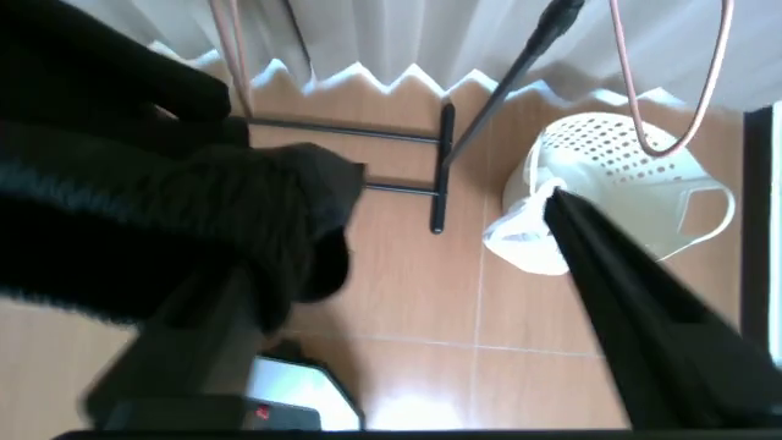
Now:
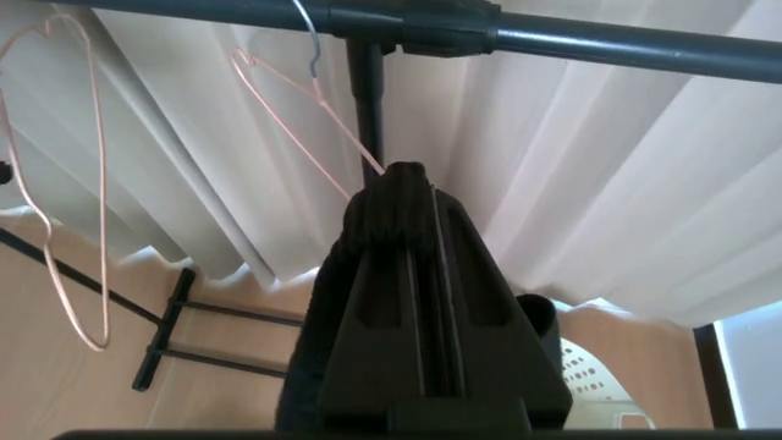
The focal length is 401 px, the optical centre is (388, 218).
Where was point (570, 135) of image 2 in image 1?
out of view
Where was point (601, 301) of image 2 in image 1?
[660, 91]
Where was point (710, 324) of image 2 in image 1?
[767, 107]
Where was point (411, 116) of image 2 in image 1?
out of view
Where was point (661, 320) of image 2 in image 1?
[716, 108]
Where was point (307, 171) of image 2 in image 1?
out of view
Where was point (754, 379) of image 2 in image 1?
out of view
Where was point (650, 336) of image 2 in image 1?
[700, 125]
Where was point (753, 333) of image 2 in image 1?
out of view
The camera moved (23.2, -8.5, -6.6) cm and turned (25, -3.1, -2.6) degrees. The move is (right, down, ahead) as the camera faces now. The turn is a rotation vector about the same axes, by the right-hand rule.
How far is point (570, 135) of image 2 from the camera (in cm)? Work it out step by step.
Match in image 1: out of view, so can't triangulate
Estimated depth ~ 66.0 cm
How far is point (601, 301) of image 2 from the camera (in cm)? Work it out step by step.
Match in image 1: (660, 91)
Lens distortion: small
Without the rotation = (660, 91) rotated by (-25, 3.1, 2.6) degrees = (685, 282)
Shift in x = 685 - 601 = 84 px
Pixels from centre = 685 - 388 = 297 px
Depth = (focal length * move right - pixels from centre * move ahead) / shift = (401 * 23.2 - 297 * (-6.6)) / 84 = (9303.2 - (-1960.2)) / 84 = 11263.4 / 84 = 134.1 cm
